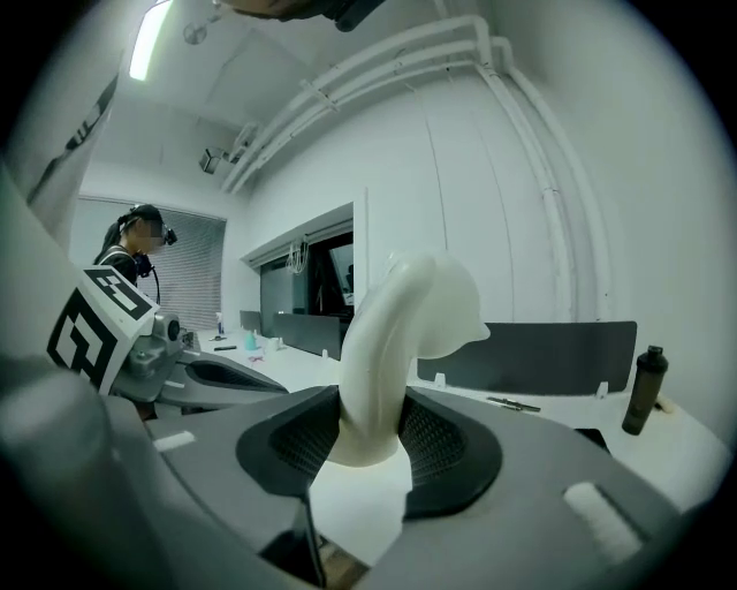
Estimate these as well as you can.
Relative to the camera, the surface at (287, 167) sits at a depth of 163.6 centimetres.
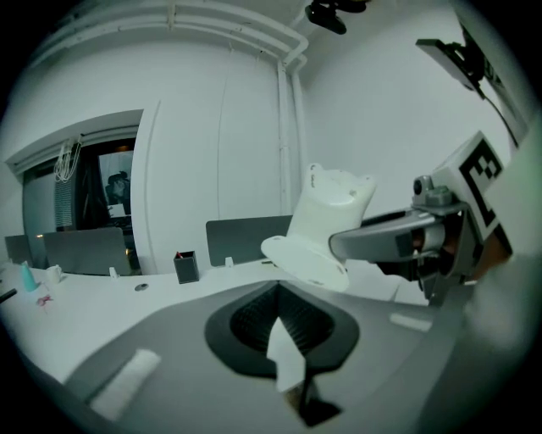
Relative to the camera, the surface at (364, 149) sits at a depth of 67.8 centimetres.
